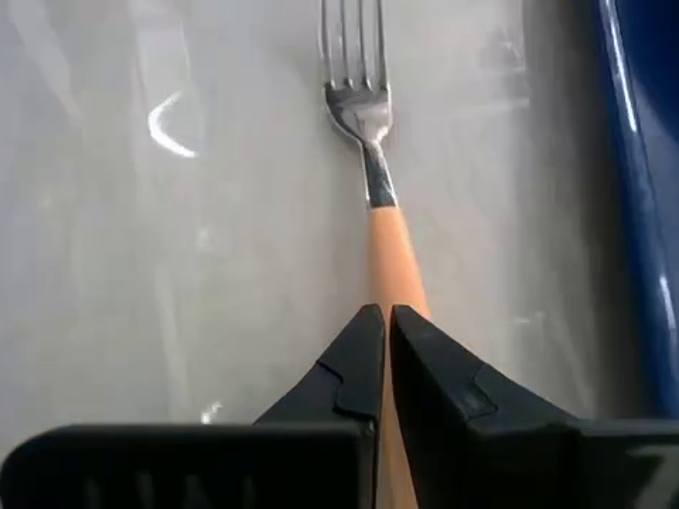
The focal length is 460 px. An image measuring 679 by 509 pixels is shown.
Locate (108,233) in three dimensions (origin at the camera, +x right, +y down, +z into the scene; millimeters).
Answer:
(-64, -6, 130)

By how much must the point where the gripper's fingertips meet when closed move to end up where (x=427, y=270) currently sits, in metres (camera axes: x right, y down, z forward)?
(0.012, -0.014, 0.028)

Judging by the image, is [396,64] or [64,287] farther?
[396,64]

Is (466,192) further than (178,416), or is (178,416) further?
(466,192)

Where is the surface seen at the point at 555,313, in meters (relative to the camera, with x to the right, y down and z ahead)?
(0.065, 0.018, 0.137)

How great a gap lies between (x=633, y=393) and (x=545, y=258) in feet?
0.152

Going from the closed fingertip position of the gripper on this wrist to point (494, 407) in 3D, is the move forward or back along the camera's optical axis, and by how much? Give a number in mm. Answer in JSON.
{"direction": "back", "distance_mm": 47}

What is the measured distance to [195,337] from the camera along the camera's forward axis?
0.401 feet

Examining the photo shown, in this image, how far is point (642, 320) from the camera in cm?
12.6

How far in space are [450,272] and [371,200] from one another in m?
0.032

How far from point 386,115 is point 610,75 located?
3.15 inches

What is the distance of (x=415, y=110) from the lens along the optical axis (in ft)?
0.525

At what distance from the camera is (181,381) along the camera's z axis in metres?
0.118

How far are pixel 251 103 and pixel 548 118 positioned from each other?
10.7cm

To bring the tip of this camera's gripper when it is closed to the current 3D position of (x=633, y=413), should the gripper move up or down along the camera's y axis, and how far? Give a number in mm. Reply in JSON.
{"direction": "down", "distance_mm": 27}

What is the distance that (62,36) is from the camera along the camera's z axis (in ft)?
0.507

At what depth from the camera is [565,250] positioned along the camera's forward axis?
5.73 inches

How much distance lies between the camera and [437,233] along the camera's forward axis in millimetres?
142

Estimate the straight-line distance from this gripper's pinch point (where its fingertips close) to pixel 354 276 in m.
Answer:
0.029

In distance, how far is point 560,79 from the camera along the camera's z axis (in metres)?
0.173

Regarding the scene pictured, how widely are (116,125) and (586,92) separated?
0.166 meters

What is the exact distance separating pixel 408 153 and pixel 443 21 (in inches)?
2.64

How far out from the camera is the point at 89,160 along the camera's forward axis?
0.452ft

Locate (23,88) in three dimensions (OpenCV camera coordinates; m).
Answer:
(-0.098, -0.052, 0.145)
